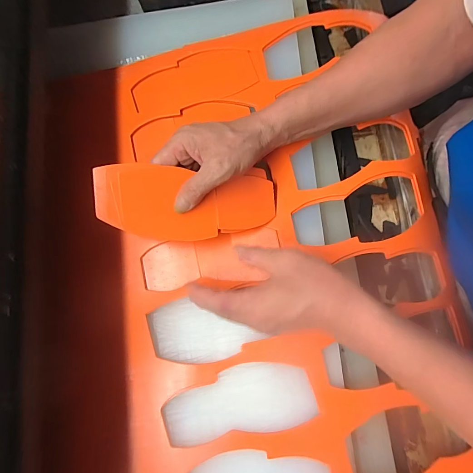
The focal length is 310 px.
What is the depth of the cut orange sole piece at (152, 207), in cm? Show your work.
Edges: (94, 200), (216, 204)
Actual span ~ 12.6 cm
Apparent span = sqrt((216 - 94)**2 + (204 - 200)**2) = 122 px
Distance from the camera = focal length * actual span / apparent span = 310 * 12.6 / 122 = 32.0 cm
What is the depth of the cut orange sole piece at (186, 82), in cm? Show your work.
Edges: (134, 102), (252, 60)
Actual span ~ 16.8 cm
Apparent span = sqrt((252 - 134)**2 + (102 - 60)**2) = 125 px
Distance from the camera = focal length * actual span / apparent span = 310 * 16.8 / 125 = 41.7 cm
